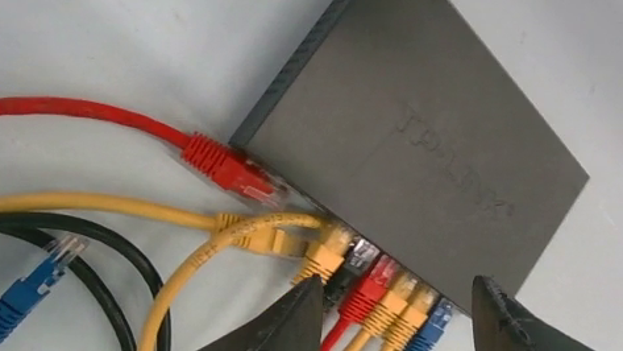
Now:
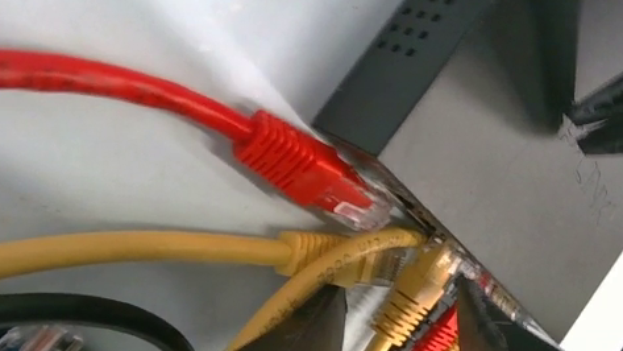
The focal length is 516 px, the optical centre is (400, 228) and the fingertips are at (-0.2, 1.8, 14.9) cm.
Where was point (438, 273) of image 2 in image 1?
[338, 245]
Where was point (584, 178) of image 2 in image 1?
[458, 177]
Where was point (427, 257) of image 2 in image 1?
[327, 233]
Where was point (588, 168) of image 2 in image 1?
[459, 168]
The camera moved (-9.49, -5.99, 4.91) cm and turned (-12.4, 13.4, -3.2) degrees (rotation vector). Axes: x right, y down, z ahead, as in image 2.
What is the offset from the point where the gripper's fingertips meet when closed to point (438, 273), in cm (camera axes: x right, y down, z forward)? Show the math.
Match in image 1: (338, 245)
Lens distortion: small
With the camera's turn undone = (338, 245) rotated by (12.4, -13.4, 3.2) degrees = (209, 122)
Disparity in x = 209 - 438 = -229 px
Pixels from centre = 209 - 400 = -191 px
Depth = (focal length * move right - pixels from centre * move ahead) / disparity = (516 * (-9.49) - (-191) * 4.91) / (-229) = (-4896.84 - (-937.81)) / (-229) = -3959.03 / (-229) = 17.3 cm
Right of the camera = (x - centre x) * depth / focal length = (438 - 400) * 17.3 / 516 = 1.3 cm
Down from the camera = (y - centre y) * depth / focal length = (273 - 228) * 17.3 / 516 = 1.5 cm
From the fingertips = (right, down, depth) - fingertips = (1.3, 1.5, 17.3) - (-0.2, 1.8, 14.9) = (1.5, -0.3, 2.4) cm
Would the fingertips close on that exact spot? no
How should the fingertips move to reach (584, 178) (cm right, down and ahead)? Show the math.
Match in image 1: (458, 177)
Lens distortion: small
With the camera's turn undone = (458, 177) rotated by (12.4, -13.4, 3.2) degrees = (342, 59)
Disparity in x = 342 - 584 = -242 px
Pixels from centre = 342 - 400 = -58 px
Depth = (focal length * move right - pixels from centre * move ahead) / disparity = (516 * (-9.49) - (-58) * 4.91) / (-242) = (-4896.84 - (-284.78)) / (-242) = -4612.06 / (-242) = 19.1 cm
Right of the camera = (x - centre x) * depth / focal length = (584 - 400) * 19.1 / 516 = 6.8 cm
Down from the camera = (y - centre y) * depth / focal length = (178 - 228) * 19.1 / 516 = -1.9 cm
From the fingertips = (right, down, depth) - fingertips = (6.8, -1.9, 19.1) - (-0.2, 1.8, 14.9) = (7.0, -3.7, 4.2) cm
Would the fingertips close on that exact spot? no
